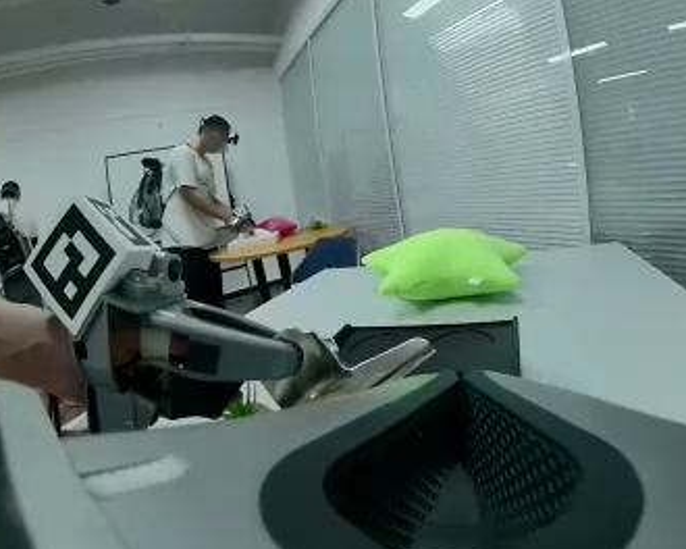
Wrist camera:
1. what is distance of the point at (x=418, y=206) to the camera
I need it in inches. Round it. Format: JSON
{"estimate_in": 60}
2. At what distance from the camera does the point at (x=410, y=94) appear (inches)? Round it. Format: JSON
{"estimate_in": 53}
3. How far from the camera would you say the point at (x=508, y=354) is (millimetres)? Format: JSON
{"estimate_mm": 295}
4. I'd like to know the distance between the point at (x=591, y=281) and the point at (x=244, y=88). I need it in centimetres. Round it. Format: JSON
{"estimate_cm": 376}
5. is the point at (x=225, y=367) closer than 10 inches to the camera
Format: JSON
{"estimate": true}
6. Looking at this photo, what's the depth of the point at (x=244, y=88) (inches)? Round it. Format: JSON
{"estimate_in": 128}
